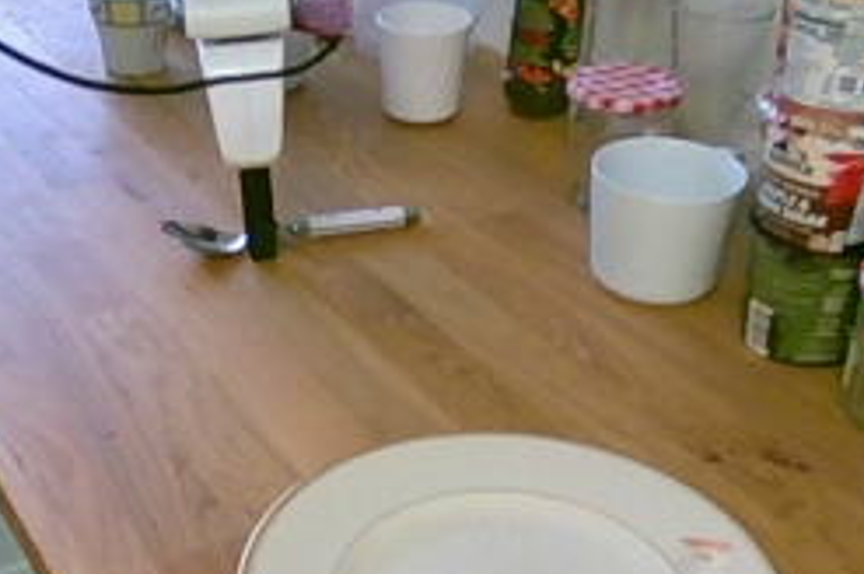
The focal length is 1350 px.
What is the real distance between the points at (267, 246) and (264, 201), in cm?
3.8
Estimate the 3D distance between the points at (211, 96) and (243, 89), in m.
0.019
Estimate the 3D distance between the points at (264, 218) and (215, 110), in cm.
11.4
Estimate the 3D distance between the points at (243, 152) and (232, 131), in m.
0.015
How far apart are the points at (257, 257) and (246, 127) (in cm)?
13.2
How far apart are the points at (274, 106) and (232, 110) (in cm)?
2.5
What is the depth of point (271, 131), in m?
0.824
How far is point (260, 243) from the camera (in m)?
0.927
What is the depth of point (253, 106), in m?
0.817
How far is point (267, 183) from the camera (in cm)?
89.5
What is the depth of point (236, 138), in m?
0.825
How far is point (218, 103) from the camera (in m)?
0.816
